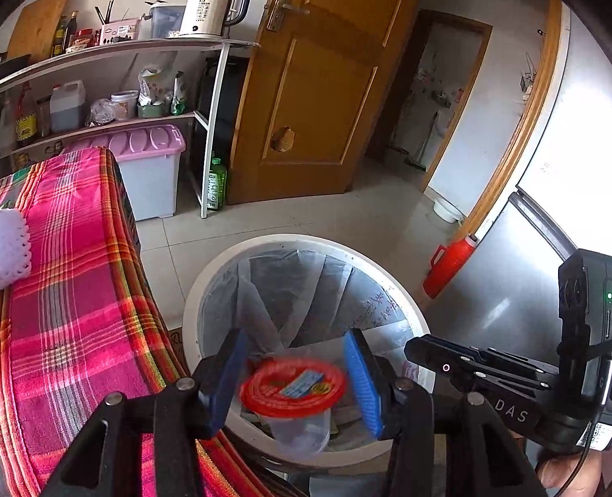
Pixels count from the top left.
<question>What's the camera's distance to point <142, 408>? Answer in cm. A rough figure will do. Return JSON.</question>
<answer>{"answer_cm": 6}</answer>
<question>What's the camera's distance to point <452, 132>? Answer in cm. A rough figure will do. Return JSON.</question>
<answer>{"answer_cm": 183}</answer>
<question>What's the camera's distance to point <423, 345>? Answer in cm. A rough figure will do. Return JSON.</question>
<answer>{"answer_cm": 15}</answer>
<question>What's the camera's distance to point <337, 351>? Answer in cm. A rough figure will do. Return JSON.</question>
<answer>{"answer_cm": 31}</answer>
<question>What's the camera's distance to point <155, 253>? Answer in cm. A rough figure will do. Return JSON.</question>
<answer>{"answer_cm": 80}</answer>
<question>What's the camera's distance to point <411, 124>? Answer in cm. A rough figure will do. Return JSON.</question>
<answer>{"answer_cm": 271}</answer>
